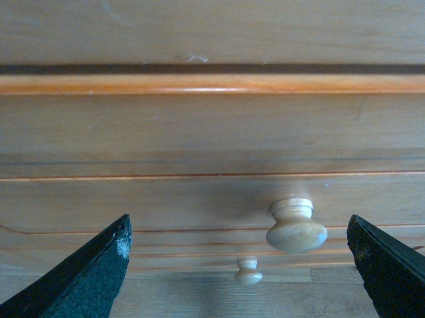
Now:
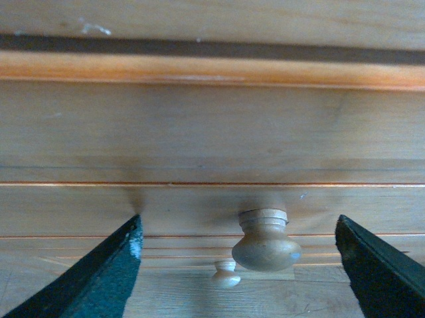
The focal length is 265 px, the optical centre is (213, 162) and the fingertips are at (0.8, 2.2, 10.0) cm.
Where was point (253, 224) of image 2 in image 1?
[283, 211]
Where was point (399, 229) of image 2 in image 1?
[413, 218]
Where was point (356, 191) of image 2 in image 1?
[373, 178]
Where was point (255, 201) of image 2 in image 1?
[286, 190]
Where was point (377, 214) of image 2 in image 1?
[392, 202]
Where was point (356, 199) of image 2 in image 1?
[372, 187]
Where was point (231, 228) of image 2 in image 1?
[260, 219]
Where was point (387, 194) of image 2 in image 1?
[400, 181]
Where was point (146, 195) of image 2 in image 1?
[196, 186]
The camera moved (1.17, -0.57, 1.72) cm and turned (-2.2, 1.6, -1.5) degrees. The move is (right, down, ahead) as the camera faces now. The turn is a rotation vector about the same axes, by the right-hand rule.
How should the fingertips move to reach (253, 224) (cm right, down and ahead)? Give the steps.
Same point in image 1: (283, 211)
Lens distortion: small
With the camera's turn undone = (283, 211) rotated by (2.2, -1.6, 1.5) degrees = (274, 202)
Disparity in y = 202 - 224 = -22 px
Pixels from centre = 202 - 162 = 40 px
Depth = (focal length · move down - pixels from centre · move ahead) / disparity = (265 · (-0.57) - 40 · 1.72) / (-22) = (-151.05 - 68.8) / (-22) = -219.85 / (-22) = 10.0 cm
Right of the camera = (x - centre x) · depth / focal length = (253 - 213) · 10.0 / 265 = 1.5 cm
Down from the camera = (y - centre y) · depth / focal length = (224 - 162) · 10.0 / 265 = 2.3 cm
From the fingertips = (right, down, depth) - fingertips = (1.5, 2.3, 10.0) - (0.8, 2.2, 10.0) = (0.7, 0.1, 0.0) cm
If I closed now, would that point be between the fingertips? yes
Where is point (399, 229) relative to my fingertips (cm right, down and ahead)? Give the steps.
Same point in image 1: (413, 218)
Lens distortion: small
With the camera's turn undone = (413, 218) rotated by (2.2, -1.6, 1.5) degrees = (399, 211)
Disparity in y = 211 - 229 = -18 px
Pixels from centre = 211 - 162 = 49 px
Depth = (focal length · move down - pixels from centre · move ahead) / disparity = (265 · (-0.57) - 49 · 1.72) / (-18) = (-151.05 - 84.28) / (-18) = -235.33 / (-18) = 13.1 cm
Right of the camera = (x - centre x) · depth / focal length = (399 - 213) · 13.1 / 265 = 9.2 cm
Down from the camera = (y - centre y) · depth / focal length = (229 - 162) · 13.1 / 265 = 3.3 cm
From the fingertips = (right, down, depth) - fingertips = (9.2, 3.3, 13.1) - (0.8, 2.2, 10.0) = (8.4, 1.1, 3.1) cm
If I closed now, would that point be between the fingertips? no
